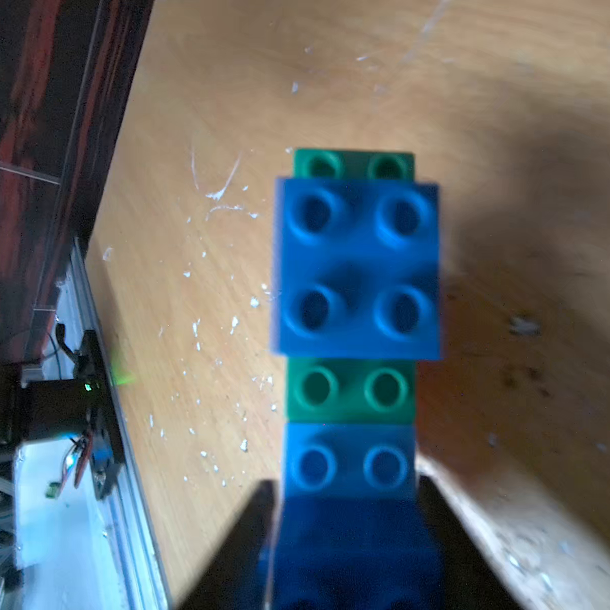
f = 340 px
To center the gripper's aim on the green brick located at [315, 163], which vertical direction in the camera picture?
Up
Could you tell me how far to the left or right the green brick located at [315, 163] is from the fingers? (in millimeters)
Left: 6 mm
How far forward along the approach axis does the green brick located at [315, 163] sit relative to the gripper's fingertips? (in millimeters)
28 mm
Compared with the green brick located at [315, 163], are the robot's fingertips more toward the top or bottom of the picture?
Bottom
